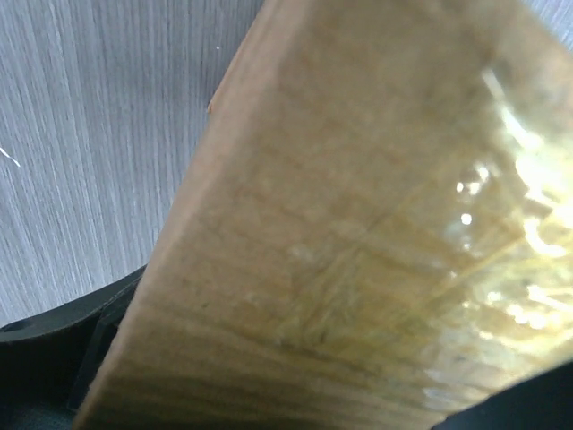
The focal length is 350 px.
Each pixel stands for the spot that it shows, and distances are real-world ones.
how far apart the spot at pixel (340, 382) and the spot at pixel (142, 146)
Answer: 0.196m.
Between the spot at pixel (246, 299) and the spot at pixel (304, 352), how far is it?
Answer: 0.014m.
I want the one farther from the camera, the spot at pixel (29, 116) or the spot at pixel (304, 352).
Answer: The spot at pixel (29, 116).
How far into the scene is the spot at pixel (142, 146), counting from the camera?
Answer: 0.216m.
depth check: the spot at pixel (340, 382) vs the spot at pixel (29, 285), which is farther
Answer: The spot at pixel (29, 285).
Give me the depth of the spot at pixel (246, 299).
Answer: 0.062m.
